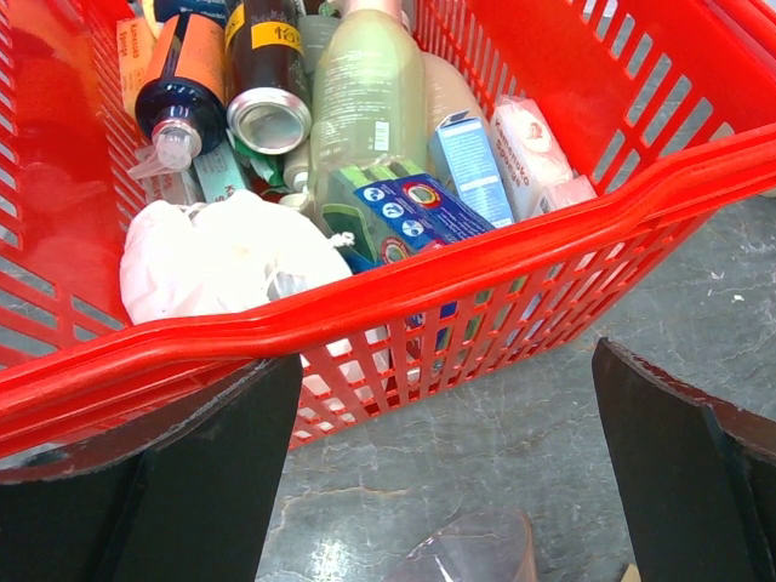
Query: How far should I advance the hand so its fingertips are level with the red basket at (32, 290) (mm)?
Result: I'd say 55 mm.
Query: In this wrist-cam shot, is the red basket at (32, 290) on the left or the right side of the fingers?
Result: Going by the photo, left.
